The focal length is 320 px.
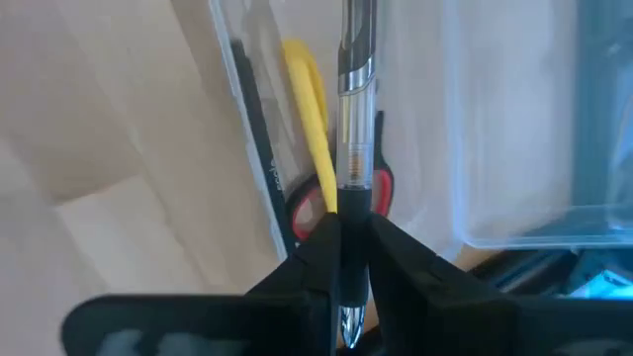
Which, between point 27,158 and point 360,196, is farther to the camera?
point 27,158

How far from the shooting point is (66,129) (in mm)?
150

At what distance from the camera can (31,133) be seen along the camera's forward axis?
14.6 centimetres

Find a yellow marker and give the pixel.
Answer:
[307, 109]

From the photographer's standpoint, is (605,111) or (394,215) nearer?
(394,215)

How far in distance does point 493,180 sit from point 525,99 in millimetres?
69

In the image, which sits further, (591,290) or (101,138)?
(591,290)

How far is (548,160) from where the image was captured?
28.4cm

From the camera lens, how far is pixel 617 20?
25.7cm

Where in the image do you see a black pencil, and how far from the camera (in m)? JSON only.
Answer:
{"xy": [252, 129], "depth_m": 0.183}

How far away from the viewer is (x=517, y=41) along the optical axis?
9.24 inches

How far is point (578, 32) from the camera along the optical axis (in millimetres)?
254

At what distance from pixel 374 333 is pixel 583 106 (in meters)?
0.267

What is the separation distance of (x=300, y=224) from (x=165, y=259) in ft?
0.267

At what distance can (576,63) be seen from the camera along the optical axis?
26.3 centimetres

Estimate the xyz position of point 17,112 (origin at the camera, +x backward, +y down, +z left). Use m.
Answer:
(-0.142, -0.030, 0.133)

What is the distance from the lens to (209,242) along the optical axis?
19.2 centimetres

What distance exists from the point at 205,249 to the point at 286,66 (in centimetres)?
11.8

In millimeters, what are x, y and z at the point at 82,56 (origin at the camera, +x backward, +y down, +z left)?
(-145, -56, 106)
